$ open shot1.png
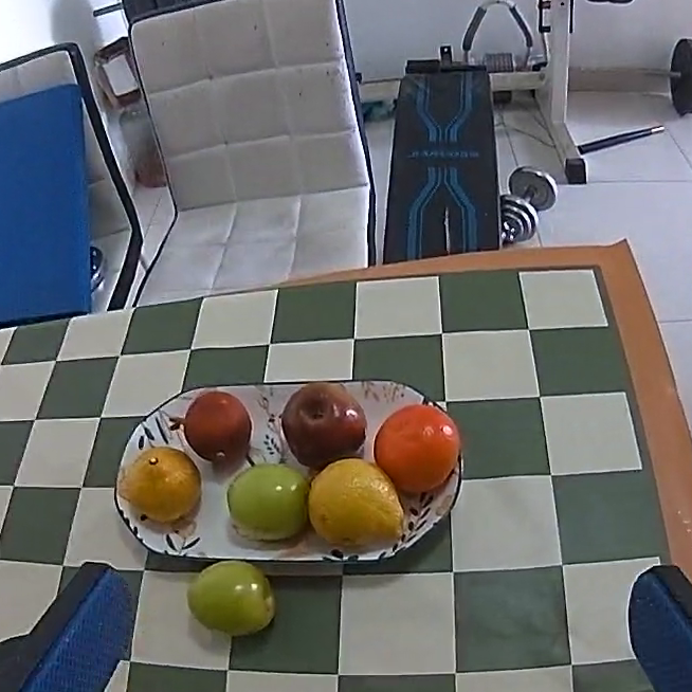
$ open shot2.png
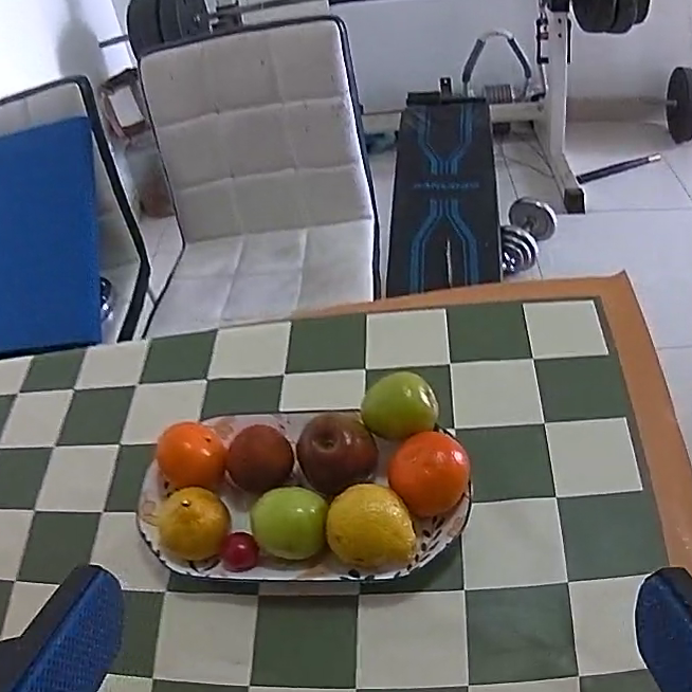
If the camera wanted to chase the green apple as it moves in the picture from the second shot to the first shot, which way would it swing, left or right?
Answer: Left.
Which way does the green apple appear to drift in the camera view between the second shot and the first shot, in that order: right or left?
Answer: Left.
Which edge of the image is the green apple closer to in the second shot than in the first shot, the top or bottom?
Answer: Top.
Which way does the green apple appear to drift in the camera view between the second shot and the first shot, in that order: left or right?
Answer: Left.
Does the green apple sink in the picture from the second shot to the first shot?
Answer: Yes.
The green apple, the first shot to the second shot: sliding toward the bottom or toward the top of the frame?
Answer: Toward the top.
